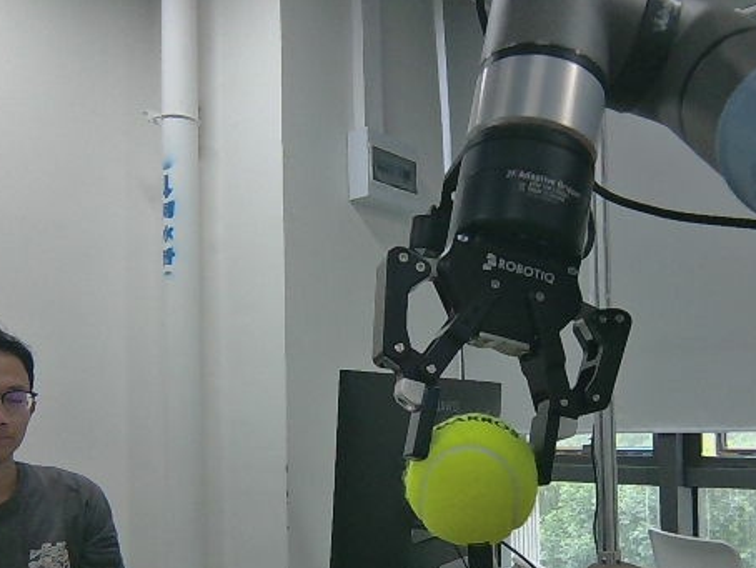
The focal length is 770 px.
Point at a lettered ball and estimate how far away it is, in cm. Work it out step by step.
Position in the image: (472, 492)
Opposite edges: (427, 527), (519, 435)
Apparent size = sqrt((519 - 427)^2 + (527 - 435)^2) = 130 px
Actual size: about 5.9 cm
Distance from the camera = focal length * actual size / apparent size = 770 * 5.9 / 130 = 34.9 cm
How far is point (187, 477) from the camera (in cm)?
259.4
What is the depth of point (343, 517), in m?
1.059
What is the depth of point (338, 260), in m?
2.665
